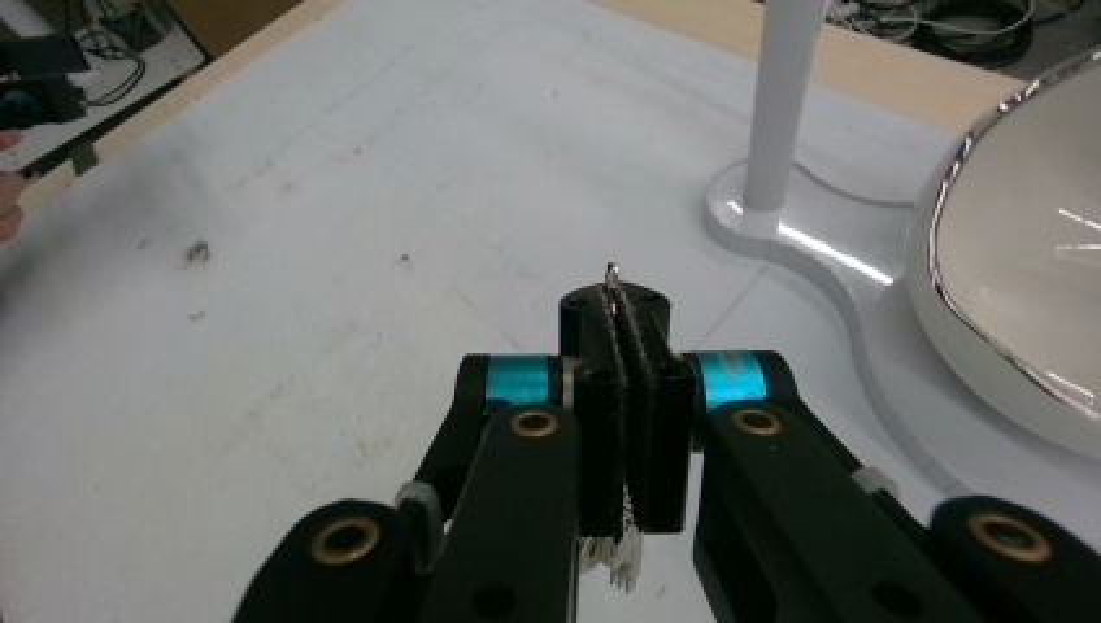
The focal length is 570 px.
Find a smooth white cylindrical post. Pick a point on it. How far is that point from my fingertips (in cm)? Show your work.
Where the fingertips would meet: at (594, 343), depth ≈ 11.2 cm
Smooth white cylindrical post: at (777, 92), depth ≈ 22.8 cm
Forward = object depth - fingertip depth = 22.8 - 11.2 = 11.6 cm
Right of the fingertips ≈ 8.4 cm
Down from the fingertips ≈ -9.5 cm
Total distance = sqrt(forward^2 + right^2 + down^2) = sqrt(11.6^2 + 8.4^2 + (-9.5)^2) = 17.2 cm
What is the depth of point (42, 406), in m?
0.336
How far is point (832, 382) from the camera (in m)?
0.246
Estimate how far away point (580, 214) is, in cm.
32.6
